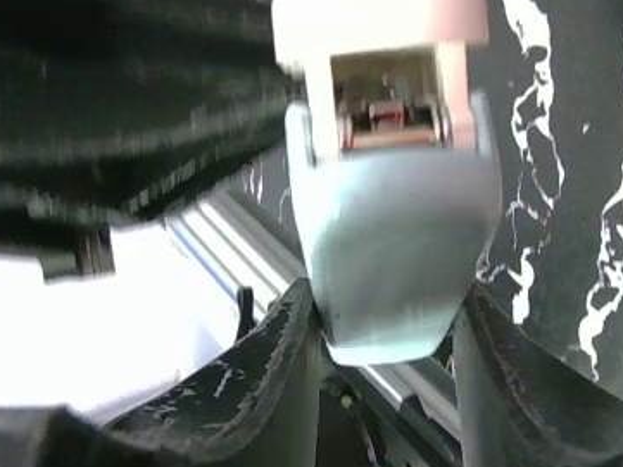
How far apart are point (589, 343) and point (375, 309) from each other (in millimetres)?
153

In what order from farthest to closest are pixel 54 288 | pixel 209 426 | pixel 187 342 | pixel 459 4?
pixel 187 342
pixel 54 288
pixel 459 4
pixel 209 426

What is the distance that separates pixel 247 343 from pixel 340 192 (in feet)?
0.091

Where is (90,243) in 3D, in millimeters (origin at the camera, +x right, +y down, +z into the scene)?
(-59, 3, 193)

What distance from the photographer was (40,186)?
148 mm

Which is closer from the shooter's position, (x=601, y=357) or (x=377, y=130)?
(x=377, y=130)

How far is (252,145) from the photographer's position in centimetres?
19.4

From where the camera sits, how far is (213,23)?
16.3 centimetres

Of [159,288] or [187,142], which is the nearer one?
[187,142]

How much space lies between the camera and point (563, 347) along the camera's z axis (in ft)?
0.841

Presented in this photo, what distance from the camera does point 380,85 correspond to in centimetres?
10.8

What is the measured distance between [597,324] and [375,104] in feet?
0.554

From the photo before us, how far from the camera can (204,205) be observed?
0.536 m

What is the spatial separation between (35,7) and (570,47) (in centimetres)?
15.9

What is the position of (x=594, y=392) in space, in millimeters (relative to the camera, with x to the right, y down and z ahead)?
(36, 20, 82)

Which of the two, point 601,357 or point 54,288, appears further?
point 54,288

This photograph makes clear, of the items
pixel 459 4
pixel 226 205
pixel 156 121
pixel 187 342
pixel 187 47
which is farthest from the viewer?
pixel 187 342

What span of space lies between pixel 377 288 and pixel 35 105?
7.0cm

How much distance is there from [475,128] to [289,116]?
3.3 centimetres

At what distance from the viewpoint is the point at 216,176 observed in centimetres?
20.1

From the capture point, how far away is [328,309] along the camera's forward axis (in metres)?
0.127

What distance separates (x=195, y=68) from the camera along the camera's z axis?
6.18 inches

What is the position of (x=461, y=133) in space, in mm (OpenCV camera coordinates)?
(24, -16, 108)
